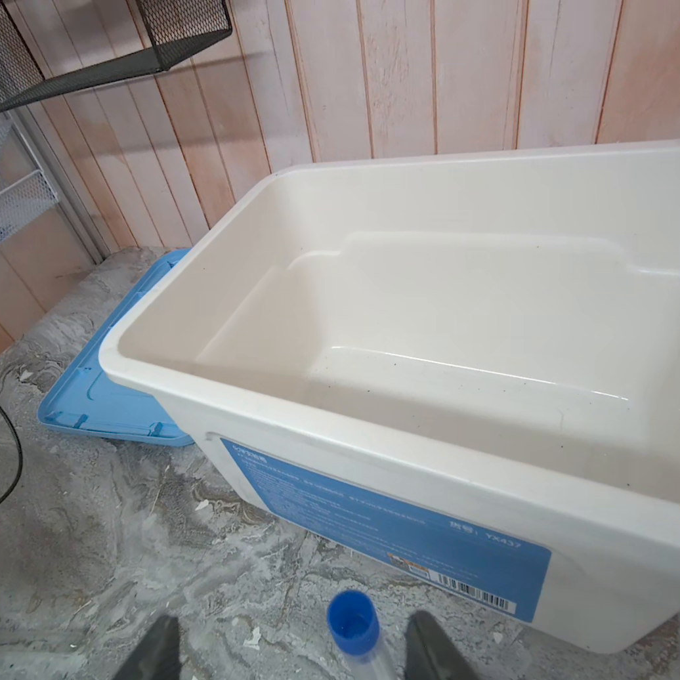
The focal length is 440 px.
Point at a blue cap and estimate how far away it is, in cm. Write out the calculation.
Pixel: (350, 614)
Endpoints: (330, 630), (376, 615)
Apparent size = √((376 − 330)² + (630 − 615)²) = 48 px
True size ≈ 1.5 cm
Distance from the camera = focal length × true size / apparent size = 440 × 1.5 / 48 = 13.8 cm
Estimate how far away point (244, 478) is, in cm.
31.0
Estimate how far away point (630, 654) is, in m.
0.241
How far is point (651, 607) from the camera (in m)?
0.175
